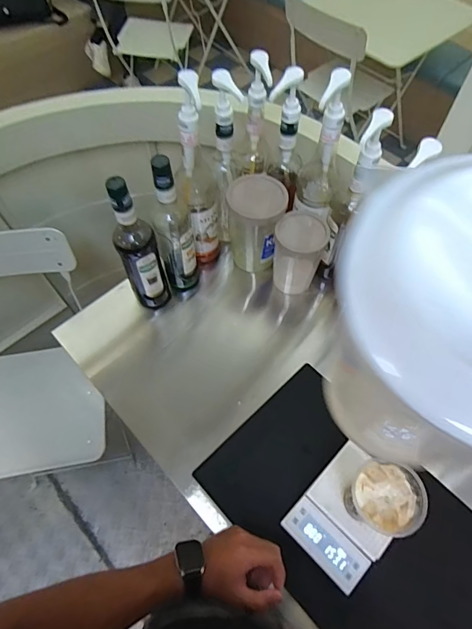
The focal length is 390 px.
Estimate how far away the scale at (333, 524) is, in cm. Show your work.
Opposite edges: (367, 455), (295, 542)
Real size ≈ 17.9 cm
Size in the image = √((367 - 295)² + (542 - 455)²) = 113 px
Distance from the camera = focal length × real size / size in the image = 390 × 17.9 / 113 = 61.8 cm
